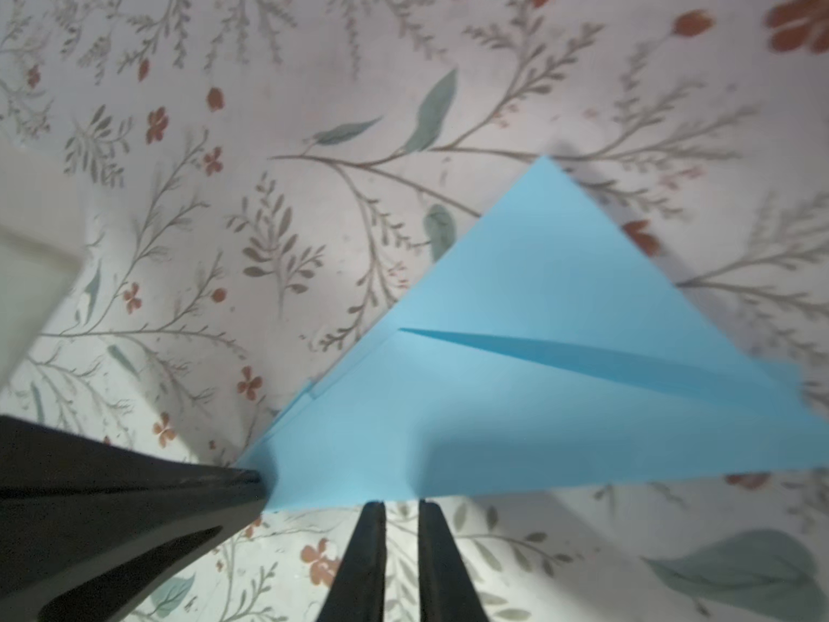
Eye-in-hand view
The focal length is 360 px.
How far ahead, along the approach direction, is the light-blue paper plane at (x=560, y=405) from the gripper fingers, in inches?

I'd say 0.7 in.

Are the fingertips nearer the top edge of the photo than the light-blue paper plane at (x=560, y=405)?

No.

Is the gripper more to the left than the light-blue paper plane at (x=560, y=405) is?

yes

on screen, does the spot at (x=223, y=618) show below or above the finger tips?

In the image, the spot at (x=223, y=618) is below the finger tips.

